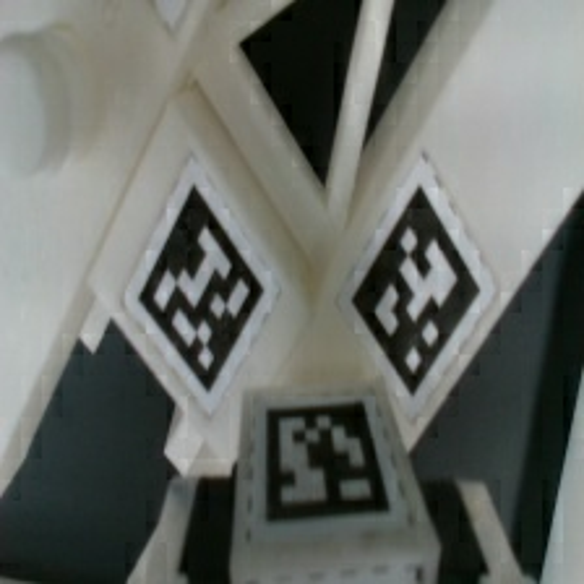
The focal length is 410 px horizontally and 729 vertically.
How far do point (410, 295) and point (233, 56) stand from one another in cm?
4.8

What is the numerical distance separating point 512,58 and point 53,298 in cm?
9.8

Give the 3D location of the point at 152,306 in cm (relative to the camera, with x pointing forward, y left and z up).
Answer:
(9.1, 3.2, -0.2)

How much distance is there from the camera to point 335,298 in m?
0.088

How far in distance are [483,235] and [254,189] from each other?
0.048m

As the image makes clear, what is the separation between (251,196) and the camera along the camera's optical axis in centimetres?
8.9

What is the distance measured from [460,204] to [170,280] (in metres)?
0.061

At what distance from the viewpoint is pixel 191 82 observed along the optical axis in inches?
3.49

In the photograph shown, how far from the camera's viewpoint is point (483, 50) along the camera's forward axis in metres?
0.078

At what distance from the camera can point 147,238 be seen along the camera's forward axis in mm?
88

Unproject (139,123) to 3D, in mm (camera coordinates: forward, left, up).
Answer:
(84, 32, 19)

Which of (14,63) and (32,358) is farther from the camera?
(32,358)

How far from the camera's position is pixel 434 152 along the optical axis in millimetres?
82

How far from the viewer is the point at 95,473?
0.205 metres

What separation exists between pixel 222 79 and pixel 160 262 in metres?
0.026

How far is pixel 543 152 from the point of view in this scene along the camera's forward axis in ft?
0.265

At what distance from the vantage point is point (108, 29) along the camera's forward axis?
0.264 feet

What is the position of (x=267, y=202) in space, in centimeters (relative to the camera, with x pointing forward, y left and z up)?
(9.2, 0.7, 1.1)
